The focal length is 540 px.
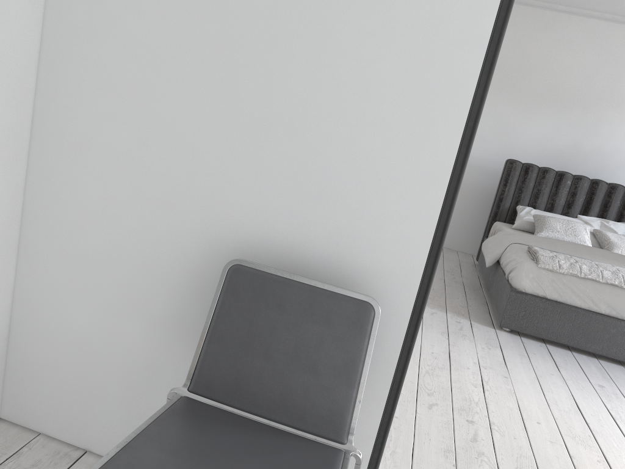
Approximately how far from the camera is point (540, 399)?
2.89 meters

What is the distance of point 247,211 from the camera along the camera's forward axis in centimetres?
149

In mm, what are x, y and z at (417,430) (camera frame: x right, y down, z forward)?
(450, 845, 2316)

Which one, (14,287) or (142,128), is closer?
(142,128)

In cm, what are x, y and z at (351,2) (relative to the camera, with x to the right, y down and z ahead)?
(10, -57, 133)

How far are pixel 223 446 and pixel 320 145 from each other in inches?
30.1

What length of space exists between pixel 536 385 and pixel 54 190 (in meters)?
2.70

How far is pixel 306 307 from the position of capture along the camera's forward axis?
4.45 ft

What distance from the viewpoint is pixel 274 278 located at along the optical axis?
1.37 m

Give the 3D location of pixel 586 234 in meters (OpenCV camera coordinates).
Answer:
(2.49, 0.02, 4.92)

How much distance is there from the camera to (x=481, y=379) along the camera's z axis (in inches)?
117

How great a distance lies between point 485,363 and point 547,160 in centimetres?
350

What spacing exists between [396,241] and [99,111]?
0.91m

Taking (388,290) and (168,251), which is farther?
(168,251)

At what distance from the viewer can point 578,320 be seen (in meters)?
3.70

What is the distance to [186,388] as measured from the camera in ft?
4.58

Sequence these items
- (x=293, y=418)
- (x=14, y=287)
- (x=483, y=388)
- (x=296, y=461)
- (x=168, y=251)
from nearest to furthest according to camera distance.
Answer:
(x=296, y=461)
(x=293, y=418)
(x=168, y=251)
(x=14, y=287)
(x=483, y=388)

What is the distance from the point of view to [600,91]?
5698 millimetres

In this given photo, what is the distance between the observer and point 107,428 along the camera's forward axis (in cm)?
171

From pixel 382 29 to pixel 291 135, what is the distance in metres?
0.35

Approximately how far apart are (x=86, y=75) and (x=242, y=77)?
18.2 inches

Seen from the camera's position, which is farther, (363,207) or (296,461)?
(363,207)

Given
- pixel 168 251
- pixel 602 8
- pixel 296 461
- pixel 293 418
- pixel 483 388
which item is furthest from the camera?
pixel 602 8
